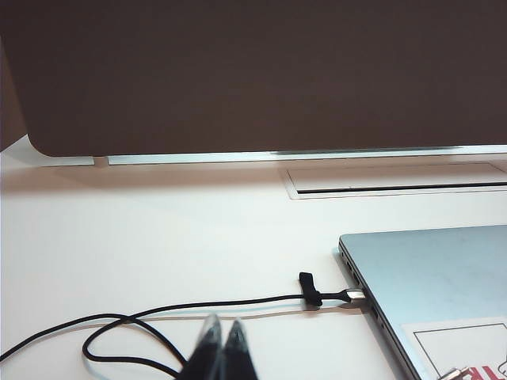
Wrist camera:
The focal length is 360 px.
- Say the depth of the paper-like white sticker. (Unit: inches) Tell me briefly.
- Roughly 10.6 inches from the viewpoint.
- Looking at the image, is the laptop situated on the gripper's left or right? Tell me briefly.
- For the laptop, it's right.
- What's the lateral misalignment of the paper-like white sticker relative to the jaws in inches? Tell me briefly.
- Probably 6.6 inches right.
